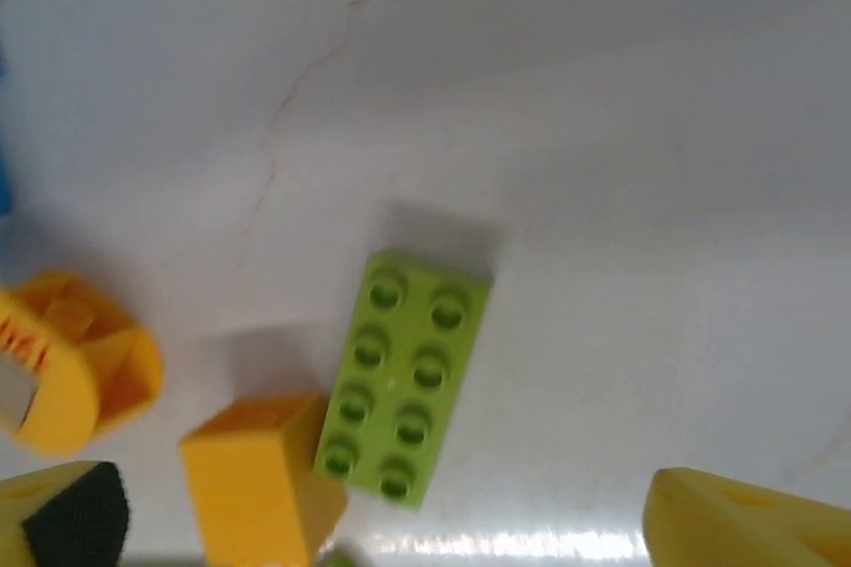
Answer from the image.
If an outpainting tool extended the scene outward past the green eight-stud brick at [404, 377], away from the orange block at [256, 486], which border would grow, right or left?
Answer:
right
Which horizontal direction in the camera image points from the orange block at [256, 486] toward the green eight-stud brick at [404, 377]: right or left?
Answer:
right
